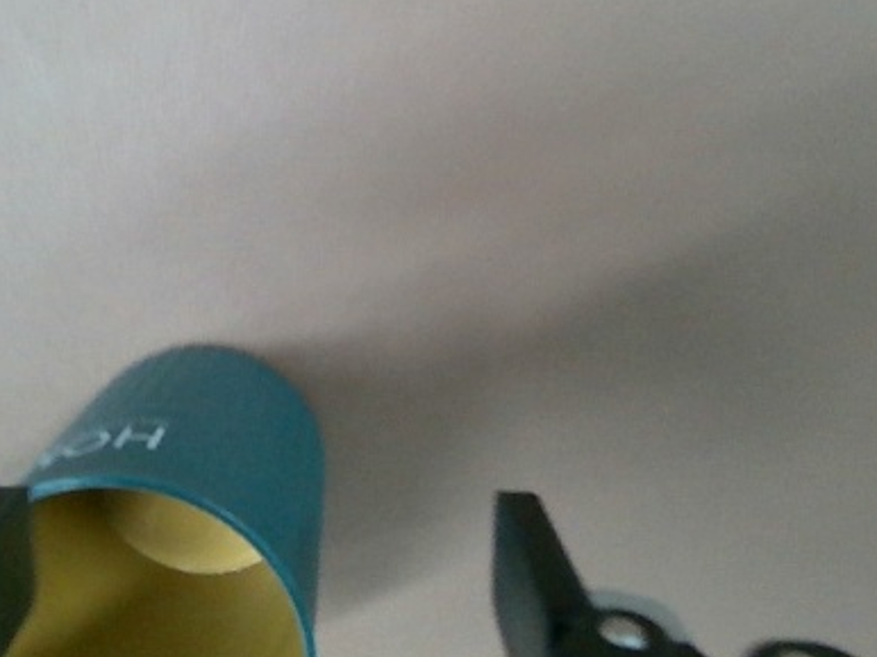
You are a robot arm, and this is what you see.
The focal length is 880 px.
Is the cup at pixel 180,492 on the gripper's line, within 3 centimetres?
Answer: yes
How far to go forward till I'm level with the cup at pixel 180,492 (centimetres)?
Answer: 1.4
